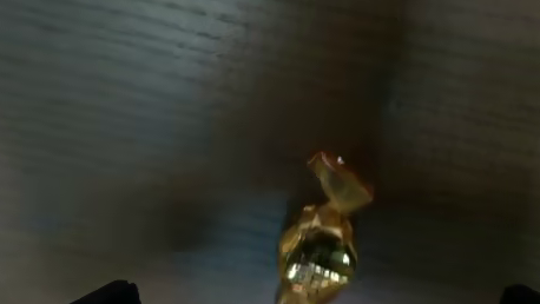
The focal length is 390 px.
1. To center the gold-wrapped candy located at (317, 258) on the gripper's axis, what sideways and vertical motion is required in millimeters? Use a full sentence.
Before approaching the gold-wrapped candy located at (317, 258), the arm must first move 1 mm left and 7 mm up.
